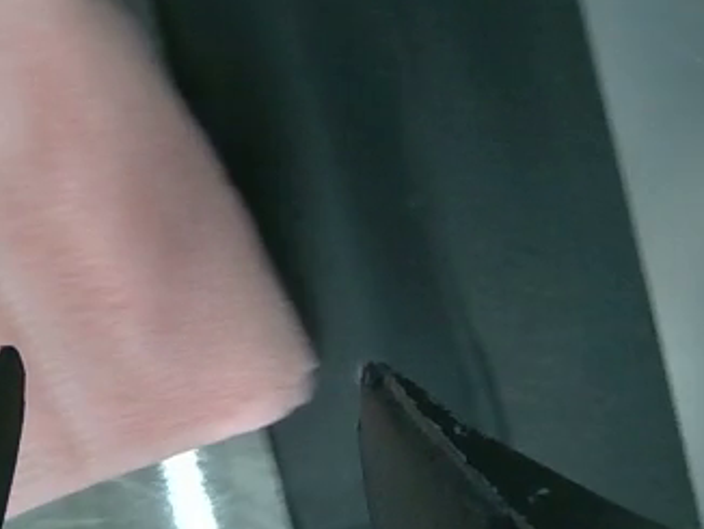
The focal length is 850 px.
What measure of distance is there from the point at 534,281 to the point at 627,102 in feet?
0.185

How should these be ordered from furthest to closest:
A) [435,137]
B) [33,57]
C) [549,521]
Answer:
[435,137] → [33,57] → [549,521]

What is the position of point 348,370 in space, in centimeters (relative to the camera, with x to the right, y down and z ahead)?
(-0.2, 3.2, 25.8)

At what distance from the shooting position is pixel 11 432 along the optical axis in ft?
0.443

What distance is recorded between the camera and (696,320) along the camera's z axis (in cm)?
26.0

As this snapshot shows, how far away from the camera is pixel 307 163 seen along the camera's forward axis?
0.251 metres

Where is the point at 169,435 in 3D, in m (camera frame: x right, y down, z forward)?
(-0.051, 0.047, 0.230)

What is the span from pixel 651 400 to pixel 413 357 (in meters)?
0.070

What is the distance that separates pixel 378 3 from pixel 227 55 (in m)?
0.046

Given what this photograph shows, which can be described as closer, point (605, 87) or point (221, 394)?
point (221, 394)

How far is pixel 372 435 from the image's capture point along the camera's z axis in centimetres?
13.6

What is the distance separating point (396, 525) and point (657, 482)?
0.170 metres

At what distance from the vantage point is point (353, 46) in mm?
247

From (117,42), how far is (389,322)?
112 mm

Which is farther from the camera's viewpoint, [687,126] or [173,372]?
[687,126]

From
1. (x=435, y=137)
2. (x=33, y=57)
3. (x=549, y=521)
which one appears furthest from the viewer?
(x=435, y=137)

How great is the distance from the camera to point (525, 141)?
252 millimetres

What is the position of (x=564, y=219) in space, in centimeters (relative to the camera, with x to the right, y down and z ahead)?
(6.0, -1.3, 25.5)

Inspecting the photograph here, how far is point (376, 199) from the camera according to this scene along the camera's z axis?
0.252 metres

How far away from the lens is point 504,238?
254 mm

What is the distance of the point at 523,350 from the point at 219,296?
0.093m

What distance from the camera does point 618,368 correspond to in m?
0.260

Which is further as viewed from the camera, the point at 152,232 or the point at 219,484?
the point at 219,484
